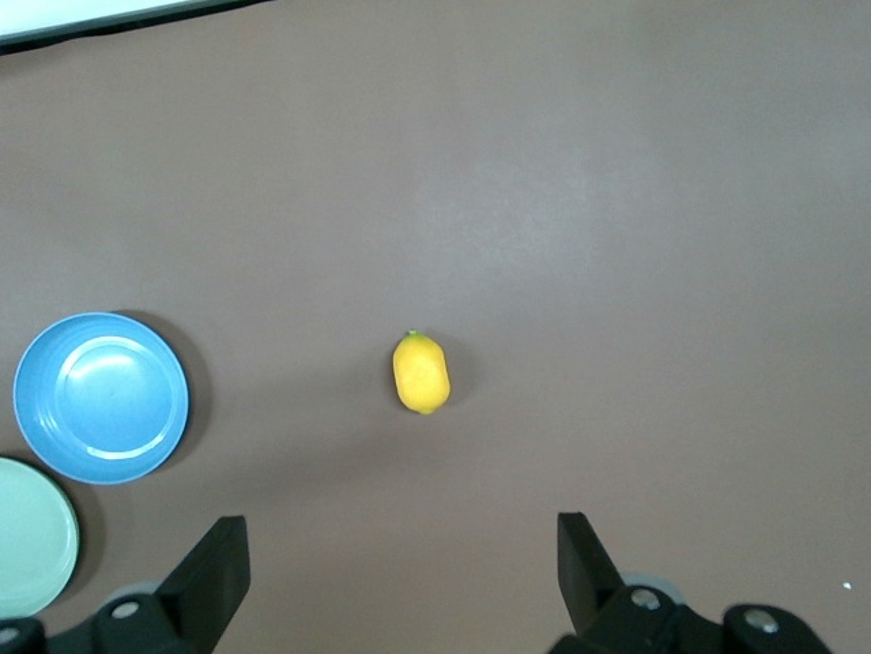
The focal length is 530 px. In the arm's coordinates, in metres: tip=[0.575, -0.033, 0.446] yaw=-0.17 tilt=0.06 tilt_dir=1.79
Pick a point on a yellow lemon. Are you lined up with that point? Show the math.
Yellow lemon: pixel (421, 374)
Spot straight below the gripper: (433, 362)
Error right in the picture ≈ -0.013 m
Error up in the picture ≈ -0.011 m
Picture right, in the arm's axes = (cos(yaw), sin(yaw)) = (cos(-0.17), sin(-0.17)) = (0.986, -0.169)
Picture up, in the arm's axes = (-sin(yaw), cos(yaw)) = (0.169, 0.986)
Move = error right · picture right + error up · picture up = -0.013 · (0.986, -0.169) + (-0.011) · (0.169, 0.986) = (-0.015, -0.009) m
Target = tip + move = (0.575, -0.033) + (-0.015, -0.009) = (0.560, -0.042) m
Distance to move = √((-0.015)² + (-0.009)²) = 0.017 m
Lined up (within 0.02 m)? 0.017 < 0.02, so yes
